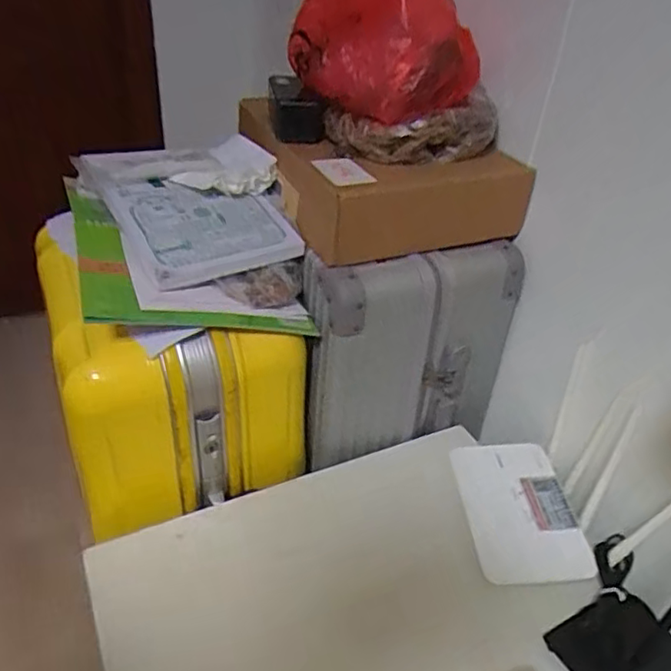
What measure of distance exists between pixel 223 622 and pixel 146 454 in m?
0.188

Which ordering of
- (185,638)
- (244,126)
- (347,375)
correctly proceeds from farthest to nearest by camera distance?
(244,126) → (347,375) → (185,638)

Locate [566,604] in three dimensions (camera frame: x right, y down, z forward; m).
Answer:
(0.235, 0.274, 0.613)

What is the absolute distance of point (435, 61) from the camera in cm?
64.5

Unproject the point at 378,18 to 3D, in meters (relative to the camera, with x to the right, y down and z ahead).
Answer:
(0.046, -0.334, 0.642)

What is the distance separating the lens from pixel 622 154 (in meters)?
0.675

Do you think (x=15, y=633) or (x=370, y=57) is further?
(x=15, y=633)

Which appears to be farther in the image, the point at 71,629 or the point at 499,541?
the point at 71,629

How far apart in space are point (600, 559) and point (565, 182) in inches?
16.63

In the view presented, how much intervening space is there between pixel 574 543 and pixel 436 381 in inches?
9.53

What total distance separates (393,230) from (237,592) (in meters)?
0.413

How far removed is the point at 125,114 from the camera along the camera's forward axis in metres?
0.710

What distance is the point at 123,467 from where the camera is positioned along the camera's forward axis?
2.163ft

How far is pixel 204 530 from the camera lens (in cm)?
66.3

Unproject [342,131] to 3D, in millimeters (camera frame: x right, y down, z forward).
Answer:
(8, -237, 707)

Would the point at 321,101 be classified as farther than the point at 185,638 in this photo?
Yes

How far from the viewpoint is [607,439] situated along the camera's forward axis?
67.0 cm

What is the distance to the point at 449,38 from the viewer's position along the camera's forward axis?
635 millimetres

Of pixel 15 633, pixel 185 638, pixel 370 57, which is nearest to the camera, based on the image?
pixel 185 638

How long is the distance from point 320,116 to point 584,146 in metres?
0.297

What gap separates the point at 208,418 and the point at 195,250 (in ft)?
0.589

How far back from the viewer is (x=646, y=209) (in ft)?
2.305

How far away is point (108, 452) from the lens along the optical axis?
65.0 centimetres
